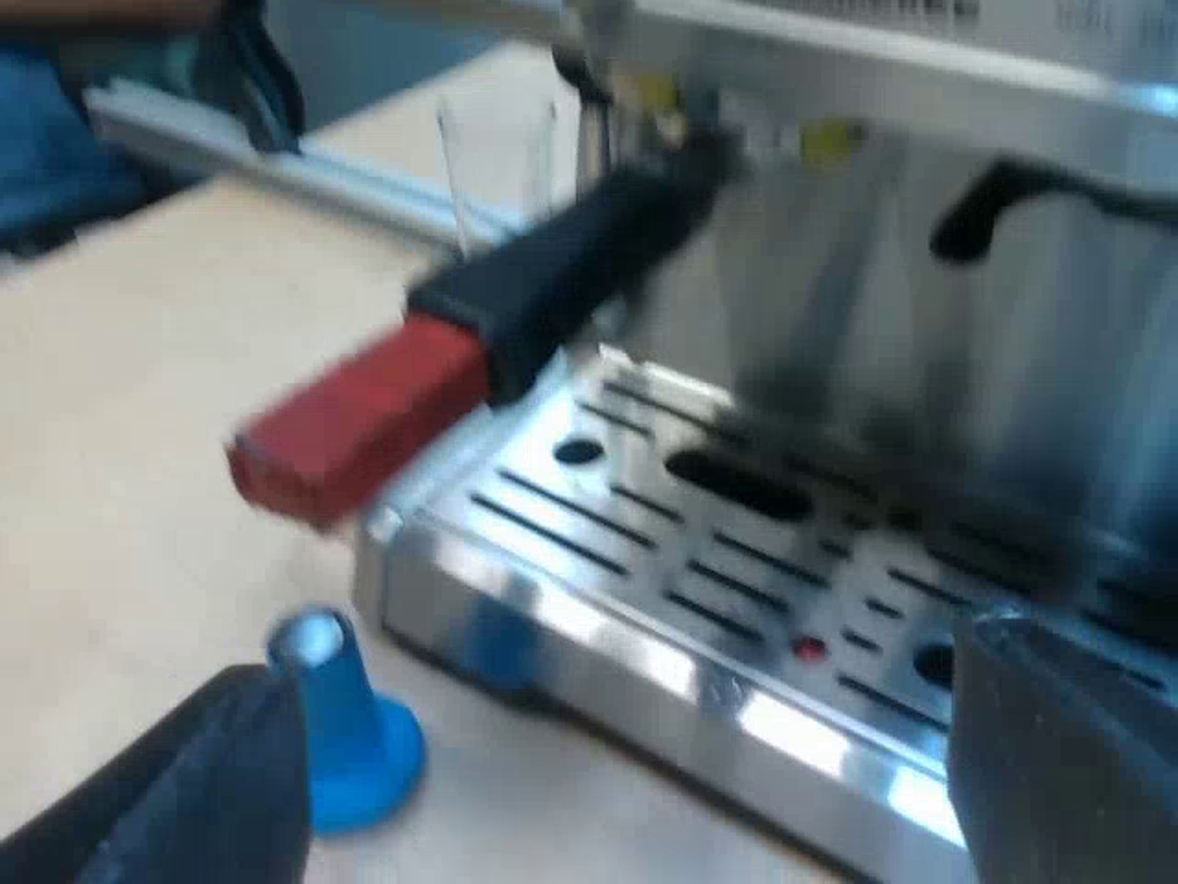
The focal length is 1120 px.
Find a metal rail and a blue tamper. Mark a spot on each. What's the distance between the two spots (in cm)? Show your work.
Metal rail: at (277, 157), depth ≈ 66.4 cm
Blue tamper: at (341, 719), depth ≈ 33.2 cm
Offset in the image plane ≈ 27.9 cm
Depth offset = 66.4 - 33.2 = 33.2 cm
Total distance = √(offset in the image plane² + depth offset²) = √(27.9² + 33.2²) = 43.4 cm
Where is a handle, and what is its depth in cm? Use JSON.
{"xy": [571, 258], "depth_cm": 23.5}
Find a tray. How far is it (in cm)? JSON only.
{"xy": [737, 553], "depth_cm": 36.4}
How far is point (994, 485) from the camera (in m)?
0.379
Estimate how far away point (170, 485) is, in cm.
48.2
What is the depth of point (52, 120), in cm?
118.5
